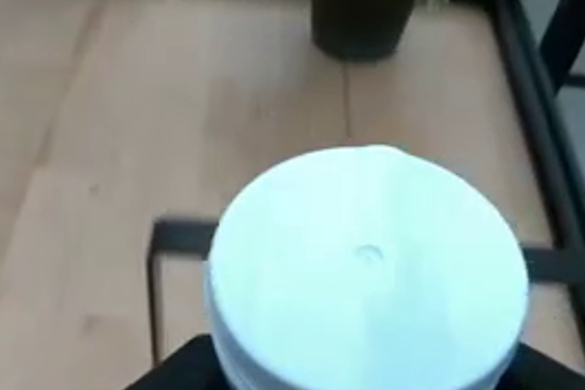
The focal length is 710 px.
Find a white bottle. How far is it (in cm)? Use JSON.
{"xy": [366, 285], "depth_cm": 8.2}
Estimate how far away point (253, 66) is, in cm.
48.6
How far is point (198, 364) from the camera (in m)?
0.092
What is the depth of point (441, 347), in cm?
7.8
